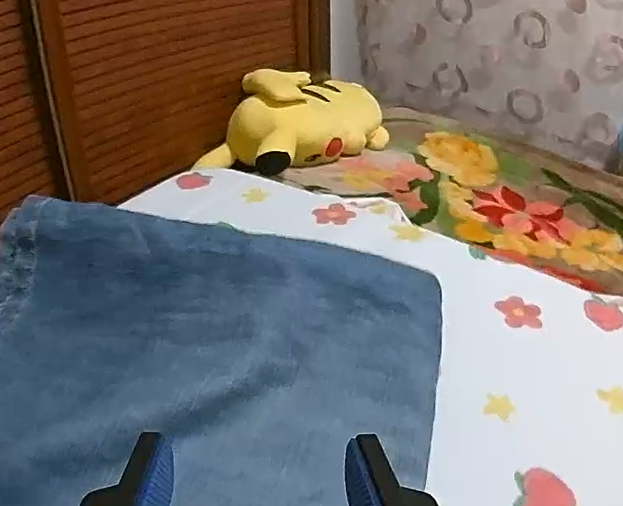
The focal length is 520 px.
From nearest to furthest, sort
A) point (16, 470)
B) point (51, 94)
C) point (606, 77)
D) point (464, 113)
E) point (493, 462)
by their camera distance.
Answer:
1. point (16, 470)
2. point (493, 462)
3. point (51, 94)
4. point (606, 77)
5. point (464, 113)

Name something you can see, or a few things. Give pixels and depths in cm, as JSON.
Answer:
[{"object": "floral blanket", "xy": [596, 240], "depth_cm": 97.8}]

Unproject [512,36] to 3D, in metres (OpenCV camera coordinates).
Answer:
(0.729, -0.791, 1.690)

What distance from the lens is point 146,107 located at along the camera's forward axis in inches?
33.40

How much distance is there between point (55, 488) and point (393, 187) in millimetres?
948

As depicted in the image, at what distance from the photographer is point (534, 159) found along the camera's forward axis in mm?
1240

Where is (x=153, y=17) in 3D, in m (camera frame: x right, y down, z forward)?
(-0.252, -0.403, 0.796)

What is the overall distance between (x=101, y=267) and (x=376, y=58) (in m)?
1.954

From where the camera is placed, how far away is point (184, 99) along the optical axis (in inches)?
36.15

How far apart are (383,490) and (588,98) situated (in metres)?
1.947

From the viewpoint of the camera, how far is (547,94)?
5.681ft

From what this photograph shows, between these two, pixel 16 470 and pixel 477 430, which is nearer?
pixel 16 470

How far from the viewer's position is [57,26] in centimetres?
61.7

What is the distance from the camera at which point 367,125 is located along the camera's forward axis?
3.685 feet

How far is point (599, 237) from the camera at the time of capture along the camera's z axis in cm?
99.0

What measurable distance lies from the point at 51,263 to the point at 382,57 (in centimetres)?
195.1

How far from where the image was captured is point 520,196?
109.6cm

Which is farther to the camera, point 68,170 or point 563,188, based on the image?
point 563,188
